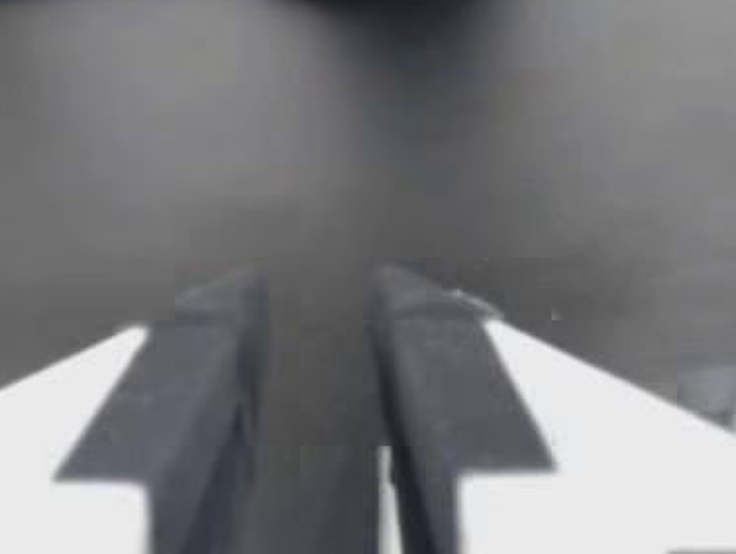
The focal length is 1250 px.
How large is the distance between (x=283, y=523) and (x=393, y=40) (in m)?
0.268

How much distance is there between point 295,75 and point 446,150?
0.095 metres

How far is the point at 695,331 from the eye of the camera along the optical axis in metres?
0.452

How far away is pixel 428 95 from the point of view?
0.564 m

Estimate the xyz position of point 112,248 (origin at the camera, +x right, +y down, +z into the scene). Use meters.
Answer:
(-0.107, -0.012, 0.523)

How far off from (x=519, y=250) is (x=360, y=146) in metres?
0.096

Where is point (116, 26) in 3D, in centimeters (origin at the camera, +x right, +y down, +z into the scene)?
(-13.0, -12.9, 64.2)

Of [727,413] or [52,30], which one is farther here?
[52,30]

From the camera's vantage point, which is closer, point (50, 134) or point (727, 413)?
point (727, 413)

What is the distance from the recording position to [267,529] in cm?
41.7

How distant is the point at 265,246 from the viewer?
511 millimetres

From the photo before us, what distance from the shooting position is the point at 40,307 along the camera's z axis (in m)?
0.504

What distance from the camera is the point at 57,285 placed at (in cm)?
51.2

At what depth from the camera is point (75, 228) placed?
0.536 meters

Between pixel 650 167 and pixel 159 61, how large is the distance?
9.73 inches

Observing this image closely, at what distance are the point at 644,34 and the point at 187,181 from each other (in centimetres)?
21.5

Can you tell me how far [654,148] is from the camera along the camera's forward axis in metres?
0.520

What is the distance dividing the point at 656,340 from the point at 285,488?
0.142m

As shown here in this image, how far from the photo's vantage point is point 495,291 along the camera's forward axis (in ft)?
1.564

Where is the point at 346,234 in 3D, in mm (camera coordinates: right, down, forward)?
(-9, -17, 510)
